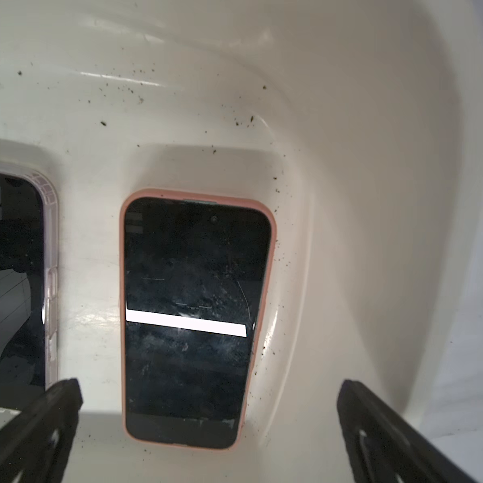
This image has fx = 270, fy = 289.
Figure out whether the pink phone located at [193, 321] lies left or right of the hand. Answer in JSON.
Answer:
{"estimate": "left"}
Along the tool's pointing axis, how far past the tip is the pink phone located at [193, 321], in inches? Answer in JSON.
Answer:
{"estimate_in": 2.0}
